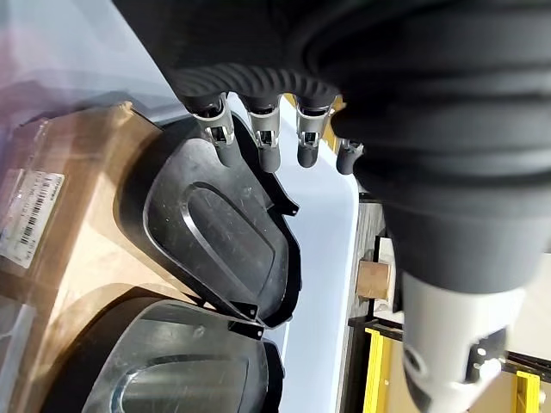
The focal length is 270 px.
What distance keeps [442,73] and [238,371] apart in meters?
0.33

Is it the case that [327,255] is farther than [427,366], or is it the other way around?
[327,255]

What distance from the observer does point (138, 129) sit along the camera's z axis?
7.46 inches

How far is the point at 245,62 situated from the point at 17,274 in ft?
0.71

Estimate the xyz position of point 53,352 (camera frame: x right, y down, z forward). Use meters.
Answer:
(-0.139, 0.080, 0.164)

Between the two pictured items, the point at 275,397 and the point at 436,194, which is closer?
the point at 436,194

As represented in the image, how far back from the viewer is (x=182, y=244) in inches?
8.68

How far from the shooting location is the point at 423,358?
7.0cm

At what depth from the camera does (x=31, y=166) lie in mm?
210

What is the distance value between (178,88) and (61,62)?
0.14 m

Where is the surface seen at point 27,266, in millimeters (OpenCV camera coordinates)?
(-170, 30, 180)

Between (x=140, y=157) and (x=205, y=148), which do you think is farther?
(x=205, y=148)

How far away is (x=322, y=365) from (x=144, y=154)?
33.5 centimetres

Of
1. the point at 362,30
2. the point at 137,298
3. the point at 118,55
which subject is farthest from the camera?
the point at 137,298

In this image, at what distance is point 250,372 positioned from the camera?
0.32 m

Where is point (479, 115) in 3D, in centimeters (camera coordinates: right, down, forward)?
(3.1, -1.7, 4.3)

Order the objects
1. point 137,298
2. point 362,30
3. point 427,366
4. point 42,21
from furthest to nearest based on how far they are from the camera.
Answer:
point 137,298 > point 42,21 > point 427,366 > point 362,30

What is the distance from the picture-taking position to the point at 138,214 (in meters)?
0.17

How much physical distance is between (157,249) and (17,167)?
0.15 metres

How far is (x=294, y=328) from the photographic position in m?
0.39

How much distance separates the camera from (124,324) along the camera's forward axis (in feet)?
0.59

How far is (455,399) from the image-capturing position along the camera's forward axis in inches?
2.74

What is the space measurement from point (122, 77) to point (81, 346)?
184mm
